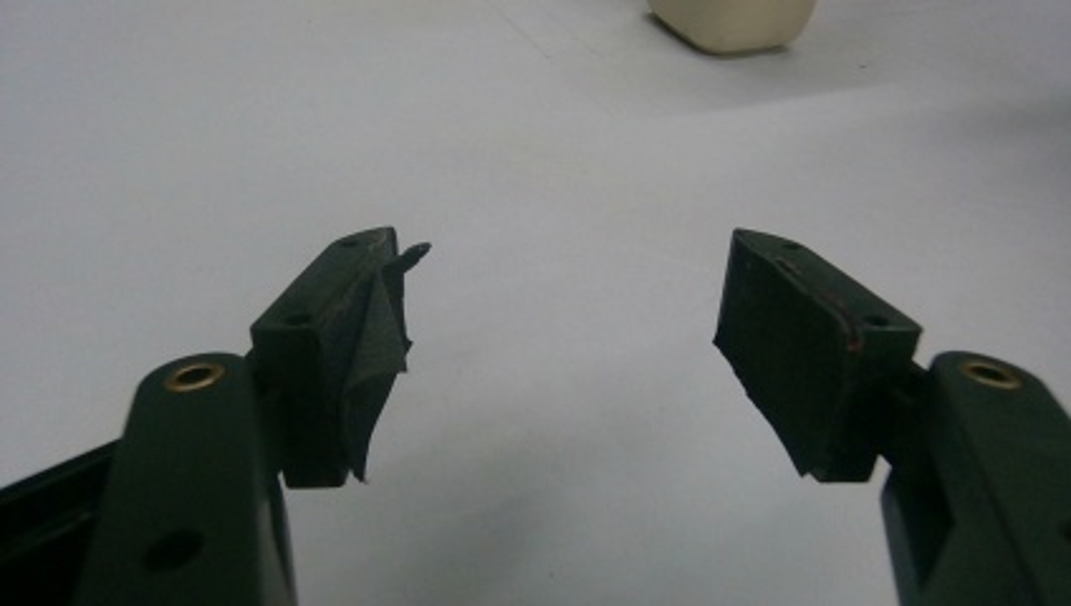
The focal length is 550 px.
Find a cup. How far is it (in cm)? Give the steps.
Location: (736, 23)
Opposite edges: (665, 27), (804, 27)
Size in the image = 804 - 665 = 139 px
Actual size ≈ 8.1 cm
Depth = focal length · actual size / size in the image = 550 · 8.1 / 139 = 32.1 cm
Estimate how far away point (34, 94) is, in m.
0.225
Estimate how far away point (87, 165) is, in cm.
19.8
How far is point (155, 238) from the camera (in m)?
0.178
